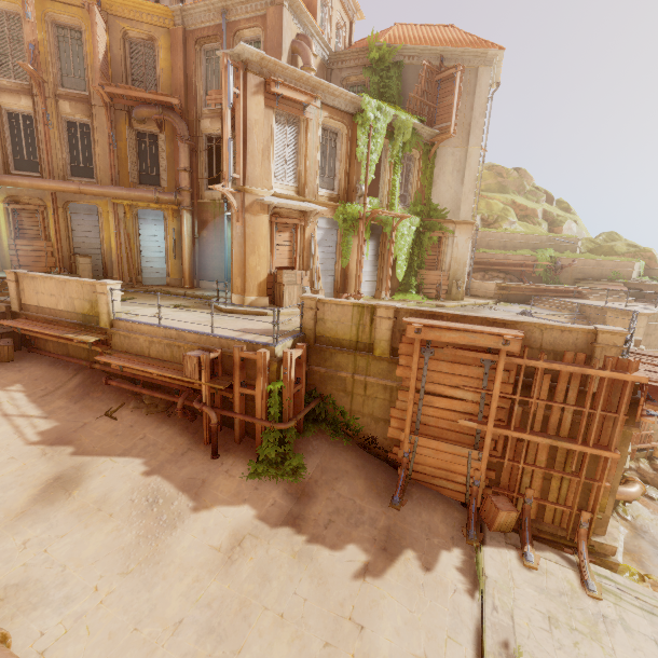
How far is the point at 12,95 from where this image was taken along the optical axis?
51.6 ft

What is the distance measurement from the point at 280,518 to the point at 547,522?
6.84m

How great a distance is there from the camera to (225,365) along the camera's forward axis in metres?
9.65

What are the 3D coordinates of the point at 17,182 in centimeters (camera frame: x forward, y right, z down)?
(1541, -1364, -641)

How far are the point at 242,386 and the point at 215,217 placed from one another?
11675 millimetres

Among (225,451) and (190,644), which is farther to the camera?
(225,451)

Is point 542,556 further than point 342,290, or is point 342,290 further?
point 342,290

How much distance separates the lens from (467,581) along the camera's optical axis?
23.1 feet

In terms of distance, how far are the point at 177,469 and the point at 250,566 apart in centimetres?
320

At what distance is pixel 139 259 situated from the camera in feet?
60.9

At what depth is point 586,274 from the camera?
80.1ft

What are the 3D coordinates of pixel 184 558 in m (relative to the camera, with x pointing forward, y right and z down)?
(6.82, -2.82, 4.49)

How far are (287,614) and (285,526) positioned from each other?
5.75 ft

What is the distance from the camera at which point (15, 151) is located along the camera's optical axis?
16.4 m

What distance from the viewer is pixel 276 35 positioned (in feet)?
48.5

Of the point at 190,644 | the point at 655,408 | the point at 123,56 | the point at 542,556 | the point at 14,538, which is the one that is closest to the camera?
the point at 190,644

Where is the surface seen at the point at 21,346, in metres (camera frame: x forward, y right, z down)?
(12.94, -11.34, 0.66)

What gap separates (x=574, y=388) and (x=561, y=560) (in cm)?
406

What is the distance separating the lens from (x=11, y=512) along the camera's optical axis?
717 cm

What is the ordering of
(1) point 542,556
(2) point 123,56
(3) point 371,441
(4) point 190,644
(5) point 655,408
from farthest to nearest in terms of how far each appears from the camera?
(2) point 123,56 > (3) point 371,441 > (1) point 542,556 > (5) point 655,408 > (4) point 190,644

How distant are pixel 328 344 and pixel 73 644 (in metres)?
7.80

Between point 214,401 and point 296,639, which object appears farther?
point 214,401

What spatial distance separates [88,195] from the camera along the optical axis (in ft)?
56.3
